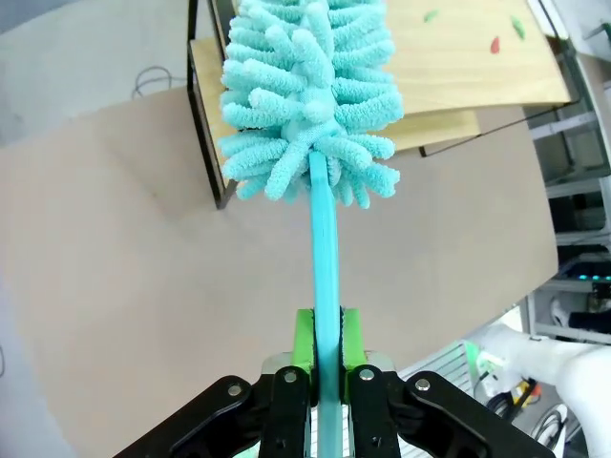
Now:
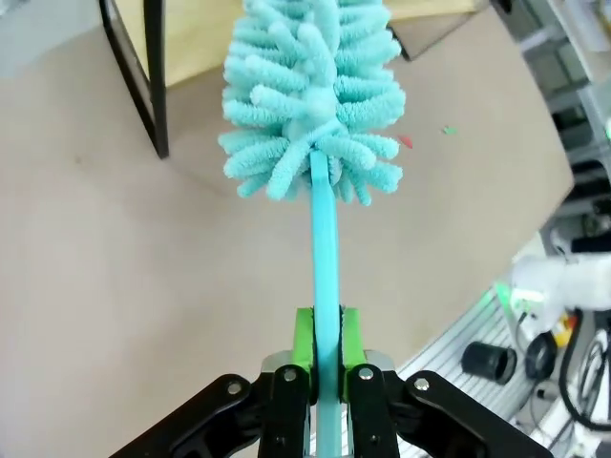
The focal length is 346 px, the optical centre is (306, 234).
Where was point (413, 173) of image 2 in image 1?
[403, 248]
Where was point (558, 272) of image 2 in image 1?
[521, 345]
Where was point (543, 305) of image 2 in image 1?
[503, 370]
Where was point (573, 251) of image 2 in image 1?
[569, 323]
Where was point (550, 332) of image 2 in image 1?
[510, 393]
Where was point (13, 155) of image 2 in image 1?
[105, 178]
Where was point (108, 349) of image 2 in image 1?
[154, 332]
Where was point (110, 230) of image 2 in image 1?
[173, 252]
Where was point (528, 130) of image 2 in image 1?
[520, 220]
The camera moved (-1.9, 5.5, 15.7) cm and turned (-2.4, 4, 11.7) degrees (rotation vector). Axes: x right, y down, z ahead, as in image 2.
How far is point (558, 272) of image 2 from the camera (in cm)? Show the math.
Match in image 1: (521, 345)
Lens distortion: too large to triangulate
Depth ≈ 61.5 cm
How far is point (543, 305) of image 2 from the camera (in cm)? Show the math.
Match in image 1: (503, 370)
Lens distortion: too large to triangulate
Depth ≈ 64.9 cm
